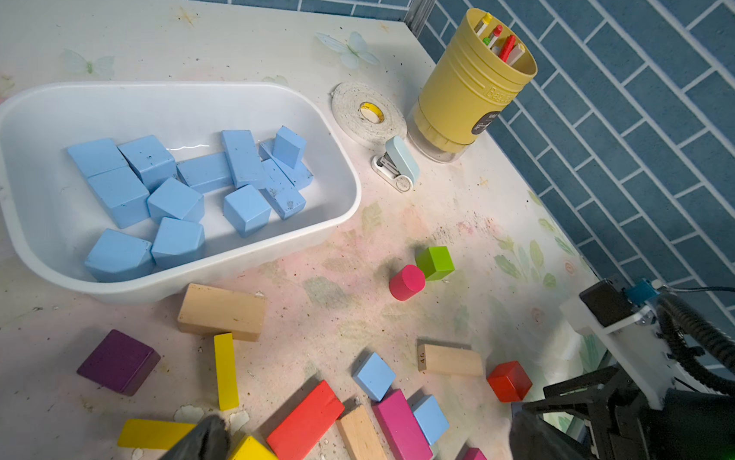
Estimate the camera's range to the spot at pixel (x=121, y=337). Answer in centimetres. 18.9 centimetres
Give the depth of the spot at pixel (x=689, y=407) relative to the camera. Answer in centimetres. 19.2 centimetres
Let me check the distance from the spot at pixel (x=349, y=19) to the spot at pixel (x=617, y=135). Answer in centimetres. 52.5 centimetres
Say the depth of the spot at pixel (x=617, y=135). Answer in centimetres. 52.2 centimetres
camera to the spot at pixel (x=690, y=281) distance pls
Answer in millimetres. 499 millimetres
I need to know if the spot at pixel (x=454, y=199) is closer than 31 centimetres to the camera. no
